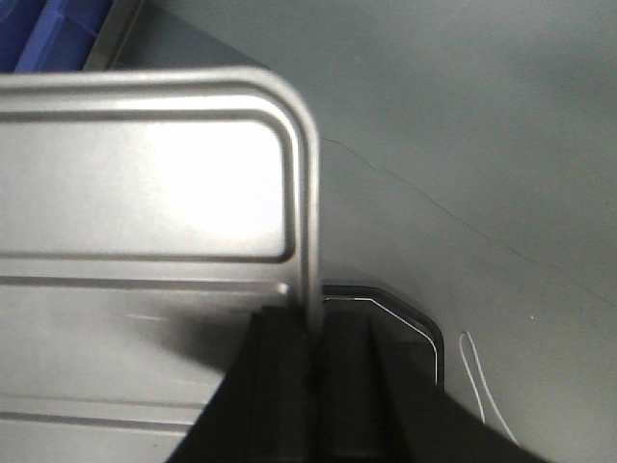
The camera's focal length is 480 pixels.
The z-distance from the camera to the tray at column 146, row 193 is 11.5 cm.
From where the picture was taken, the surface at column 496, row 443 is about 6.5 cm away.
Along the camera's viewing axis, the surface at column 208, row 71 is 10.1 cm out.
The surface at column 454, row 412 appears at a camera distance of 7.2 cm.
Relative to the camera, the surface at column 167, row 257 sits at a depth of 11.8 cm.
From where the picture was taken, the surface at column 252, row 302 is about 11.9 cm away.
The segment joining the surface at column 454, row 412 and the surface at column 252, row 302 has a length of 6.0 cm.
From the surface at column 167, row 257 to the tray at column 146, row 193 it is 1.6 cm.
